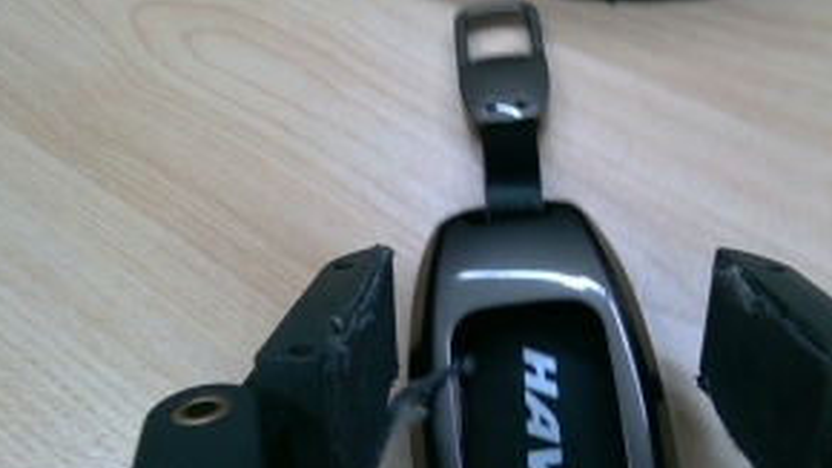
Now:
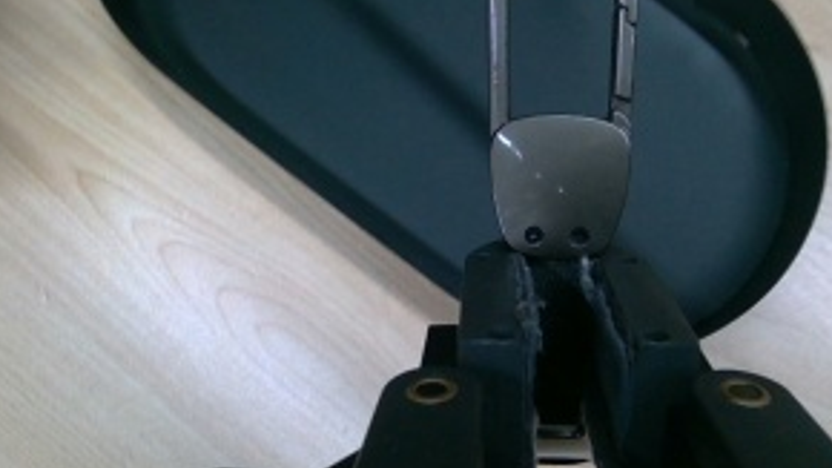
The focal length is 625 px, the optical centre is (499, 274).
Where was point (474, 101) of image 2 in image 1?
out of view
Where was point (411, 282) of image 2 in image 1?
out of view
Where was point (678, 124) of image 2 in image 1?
out of view
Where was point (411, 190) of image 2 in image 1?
out of view
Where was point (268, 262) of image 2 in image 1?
out of view
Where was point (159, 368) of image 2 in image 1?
[31, 98]
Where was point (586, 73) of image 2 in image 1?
out of view
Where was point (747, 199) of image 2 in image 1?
out of view
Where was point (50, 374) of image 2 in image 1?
out of view
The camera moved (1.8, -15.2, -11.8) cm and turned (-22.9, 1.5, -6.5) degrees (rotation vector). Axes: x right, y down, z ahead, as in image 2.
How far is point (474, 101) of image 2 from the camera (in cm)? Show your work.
Match in image 1: out of view, so can't triangulate
Depth by eye ≈ 24.5 cm
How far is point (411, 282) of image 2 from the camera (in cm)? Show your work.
Match in image 1: out of view, so can't triangulate
Depth by eye ≈ 24.2 cm
